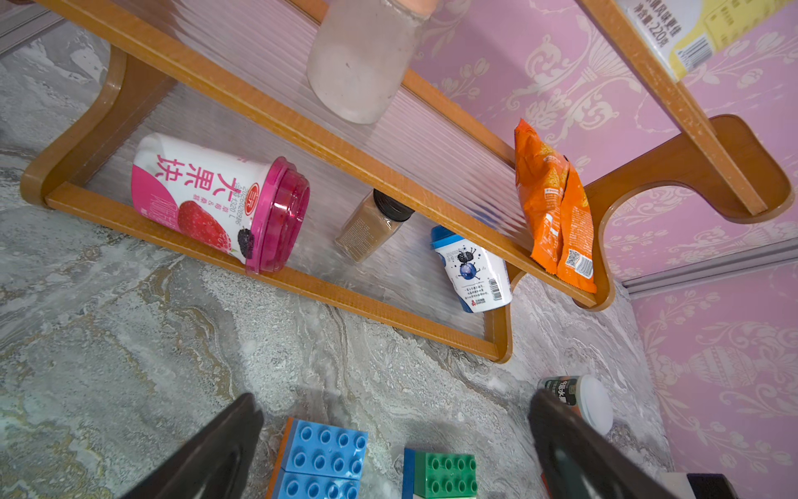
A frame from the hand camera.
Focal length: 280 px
- vertical aim offset for the blue slab at (321, 458), gripper frame: 15.2 centimeters down
- vertical aim offset for the pink yogurt cup at (216, 203), gripper frame: 2.0 centimeters up
- fingertip plane to the white-lidded jar at (591, 401): 18.6 centimeters
- left/right shift for the pink yogurt cup at (216, 203): 13.3 centimeters to the left
- sideways offset of the blue slab at (321, 458) from fingertips: 5.9 centimeters to the left
